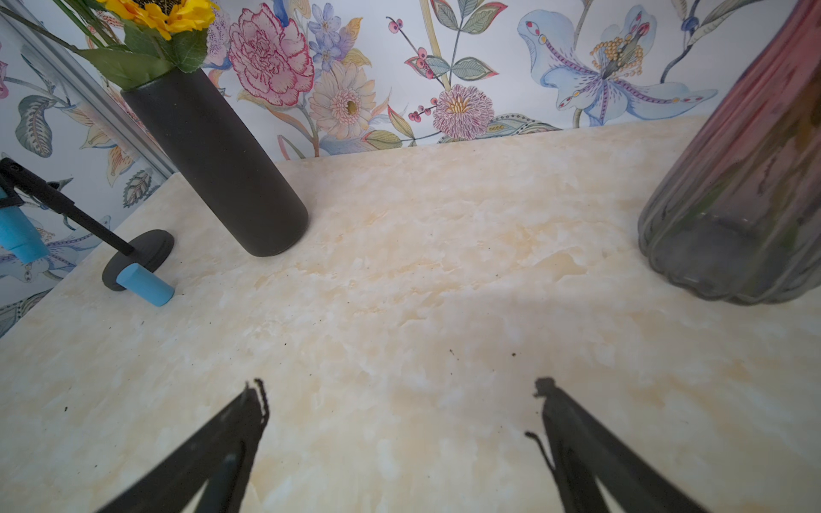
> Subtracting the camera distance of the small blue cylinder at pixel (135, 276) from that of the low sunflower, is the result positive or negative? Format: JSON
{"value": "negative"}
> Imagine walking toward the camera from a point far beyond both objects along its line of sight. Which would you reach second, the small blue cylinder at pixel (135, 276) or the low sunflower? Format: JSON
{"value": "the low sunflower"}
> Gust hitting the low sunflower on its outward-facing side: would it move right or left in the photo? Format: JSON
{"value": "right"}
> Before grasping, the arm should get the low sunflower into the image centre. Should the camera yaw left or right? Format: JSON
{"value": "left"}
